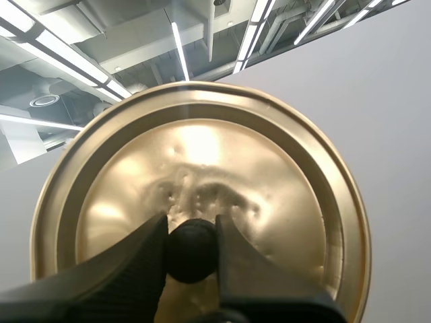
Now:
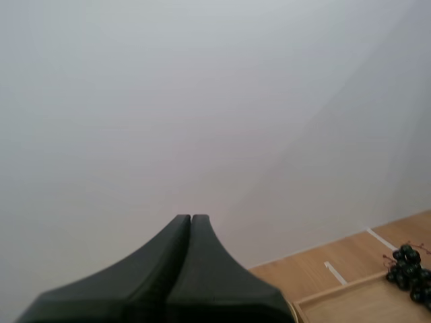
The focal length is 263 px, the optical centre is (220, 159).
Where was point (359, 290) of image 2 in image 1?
out of view
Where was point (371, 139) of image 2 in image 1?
out of view
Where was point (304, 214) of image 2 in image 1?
out of view
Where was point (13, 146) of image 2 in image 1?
out of view
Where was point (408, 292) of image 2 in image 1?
out of view
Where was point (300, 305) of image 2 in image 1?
out of view
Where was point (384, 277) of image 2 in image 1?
out of view
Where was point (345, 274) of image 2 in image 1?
out of view
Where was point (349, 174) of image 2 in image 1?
out of view
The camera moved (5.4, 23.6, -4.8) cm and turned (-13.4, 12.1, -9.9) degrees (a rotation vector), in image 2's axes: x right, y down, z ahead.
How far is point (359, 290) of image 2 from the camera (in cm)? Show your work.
Same point in image 1: out of view, so can't triangulate
Depth ~ 52.6 cm
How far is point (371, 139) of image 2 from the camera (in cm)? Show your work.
Same point in image 1: out of view, so can't triangulate
Depth ~ 60.9 cm
